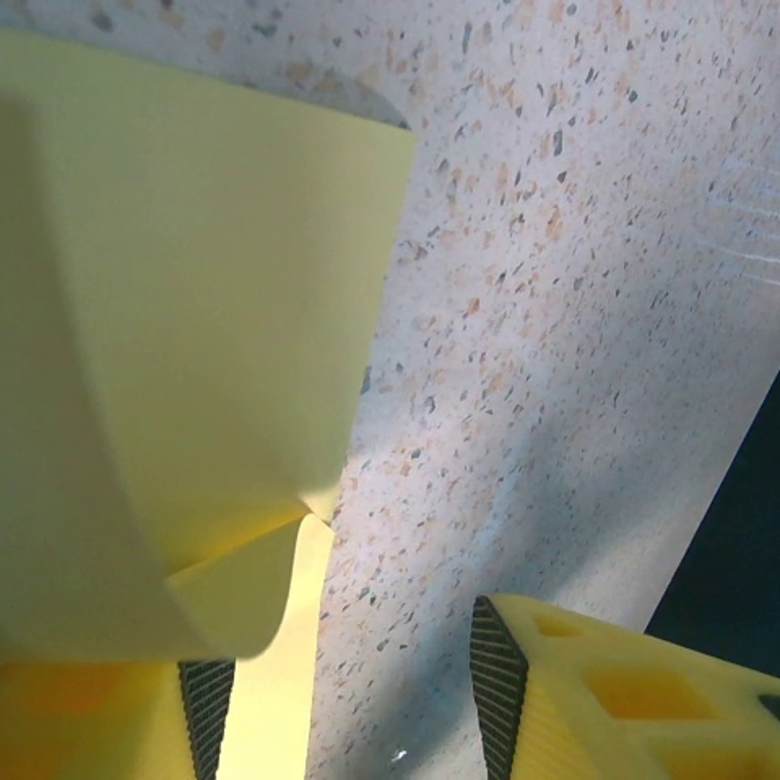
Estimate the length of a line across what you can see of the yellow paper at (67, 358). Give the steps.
Physical size ≈ 6.2 cm
Endpoints: (14, 659), (120, 58)
Size in pixels = √((120 − 14)² + (659 − 58)²) = 610 px
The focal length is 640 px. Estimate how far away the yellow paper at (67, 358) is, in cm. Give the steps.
Distance = focal length × physical size ÷ size in pixels = 640 × 6.2 ÷ 610 = 6.5 cm
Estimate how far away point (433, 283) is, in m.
0.10
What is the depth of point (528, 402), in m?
0.15
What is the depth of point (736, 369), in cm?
34.9
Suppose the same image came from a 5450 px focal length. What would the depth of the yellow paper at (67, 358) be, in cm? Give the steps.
Distance = focal length × physical size ÷ size in pixels = 5450 × 6.2 ÷ 610 = 55.4 cm
